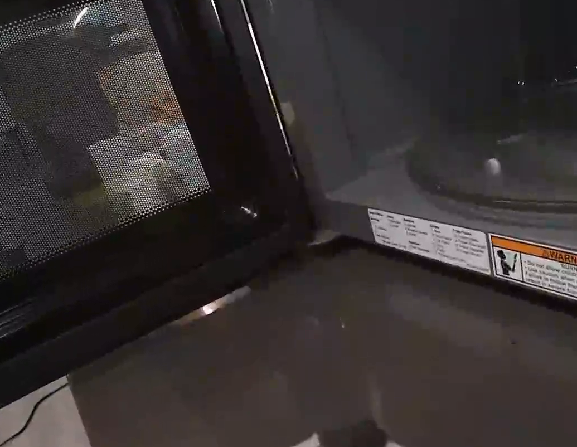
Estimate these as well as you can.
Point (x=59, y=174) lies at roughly 376 mm from the camera.
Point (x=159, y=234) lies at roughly 408 mm from the camera.
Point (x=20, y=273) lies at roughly 371 mm from the camera.
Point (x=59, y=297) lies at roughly 378 mm from the camera.
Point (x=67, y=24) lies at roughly 362 mm from the camera.
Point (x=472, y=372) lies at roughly 258 mm from the camera.
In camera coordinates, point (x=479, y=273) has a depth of 317 mm.
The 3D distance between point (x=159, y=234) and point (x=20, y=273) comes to 97 mm.
